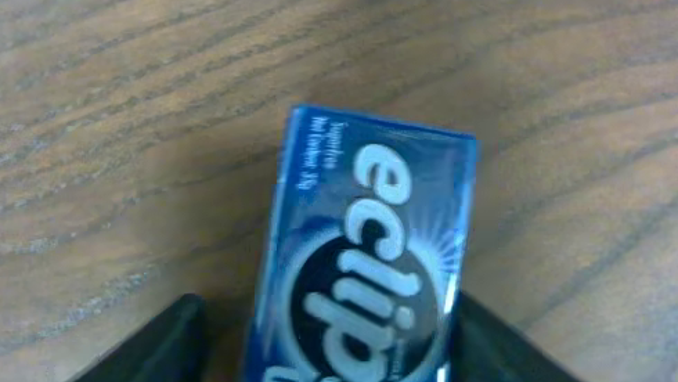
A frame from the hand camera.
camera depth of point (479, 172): 11 cm.
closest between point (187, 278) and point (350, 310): Point (350, 310).
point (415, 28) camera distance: 11 cm.
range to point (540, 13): 12 cm.
